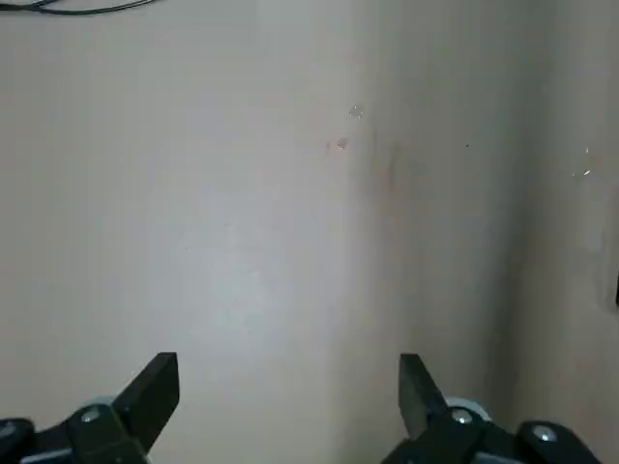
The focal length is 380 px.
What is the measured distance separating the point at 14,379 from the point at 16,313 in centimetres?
12.2

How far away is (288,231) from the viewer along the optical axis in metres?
0.599

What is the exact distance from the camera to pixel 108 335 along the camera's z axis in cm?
63.4

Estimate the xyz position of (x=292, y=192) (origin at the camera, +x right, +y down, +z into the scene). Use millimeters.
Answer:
(-29, -70, 590)

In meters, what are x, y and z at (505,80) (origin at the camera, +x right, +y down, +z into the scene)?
(0.290, -0.234, 0.556)

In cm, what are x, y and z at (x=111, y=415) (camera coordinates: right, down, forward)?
(-5.2, 4.7, 9.7)

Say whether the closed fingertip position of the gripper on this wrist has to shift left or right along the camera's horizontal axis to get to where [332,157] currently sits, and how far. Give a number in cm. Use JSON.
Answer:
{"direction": "right", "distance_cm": 4.1}

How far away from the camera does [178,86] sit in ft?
1.861

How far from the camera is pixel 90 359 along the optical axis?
641 millimetres

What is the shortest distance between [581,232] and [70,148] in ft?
2.686

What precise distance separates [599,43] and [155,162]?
0.687m

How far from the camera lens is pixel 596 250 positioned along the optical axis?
594 millimetres

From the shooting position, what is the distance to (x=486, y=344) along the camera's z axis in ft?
2.043

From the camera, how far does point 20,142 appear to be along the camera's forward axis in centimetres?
58.4

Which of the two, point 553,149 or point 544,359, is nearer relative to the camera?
point 553,149

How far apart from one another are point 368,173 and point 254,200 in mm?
183

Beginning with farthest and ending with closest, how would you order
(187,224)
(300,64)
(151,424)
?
(187,224), (300,64), (151,424)

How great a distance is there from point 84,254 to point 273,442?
45.5cm

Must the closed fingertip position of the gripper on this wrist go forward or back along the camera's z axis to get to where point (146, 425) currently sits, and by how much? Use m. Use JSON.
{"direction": "back", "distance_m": 0.041}

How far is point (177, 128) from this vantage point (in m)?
0.577

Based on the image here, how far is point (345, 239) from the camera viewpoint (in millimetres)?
600

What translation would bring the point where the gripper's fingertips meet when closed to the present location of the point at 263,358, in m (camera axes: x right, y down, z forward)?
(-0.072, 0.154, 0.479)

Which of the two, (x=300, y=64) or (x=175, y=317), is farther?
(x=175, y=317)

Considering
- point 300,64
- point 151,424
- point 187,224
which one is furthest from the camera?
point 187,224

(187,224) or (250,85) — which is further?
(187,224)

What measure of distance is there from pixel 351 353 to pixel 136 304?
36.9 cm

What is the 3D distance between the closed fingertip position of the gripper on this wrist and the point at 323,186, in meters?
0.451
